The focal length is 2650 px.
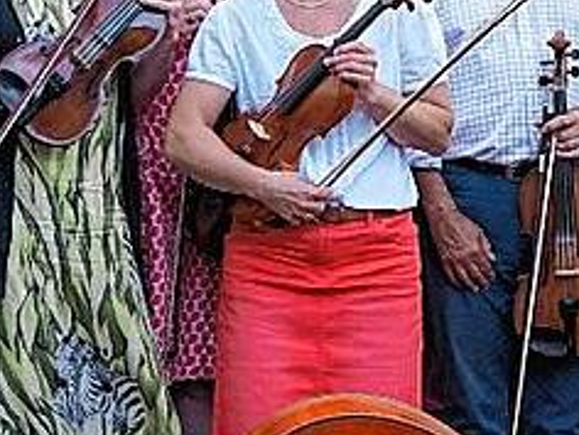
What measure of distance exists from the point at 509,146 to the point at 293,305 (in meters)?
0.69

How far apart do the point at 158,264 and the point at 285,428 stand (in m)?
1.31

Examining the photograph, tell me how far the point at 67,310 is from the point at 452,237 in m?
0.86

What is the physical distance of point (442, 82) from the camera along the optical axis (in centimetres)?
573

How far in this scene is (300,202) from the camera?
548 centimetres

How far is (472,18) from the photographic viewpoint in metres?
5.98

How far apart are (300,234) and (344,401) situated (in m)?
0.86

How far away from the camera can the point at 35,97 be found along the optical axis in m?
5.46

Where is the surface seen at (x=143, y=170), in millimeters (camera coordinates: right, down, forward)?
(-323, -104, 5937)

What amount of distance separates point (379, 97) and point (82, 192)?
26.4 inches

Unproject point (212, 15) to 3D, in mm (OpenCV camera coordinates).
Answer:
(-164, -428, 5671)

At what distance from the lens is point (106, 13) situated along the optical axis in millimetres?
5532

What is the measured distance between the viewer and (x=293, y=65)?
5.55 m

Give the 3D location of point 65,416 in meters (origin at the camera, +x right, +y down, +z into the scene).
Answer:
(-0.47, 0.42, 5.69)

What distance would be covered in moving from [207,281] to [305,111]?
26.2 inches

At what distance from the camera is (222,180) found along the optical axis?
5530mm

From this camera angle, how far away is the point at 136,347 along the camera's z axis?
18.8 feet

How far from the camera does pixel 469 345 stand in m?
5.93
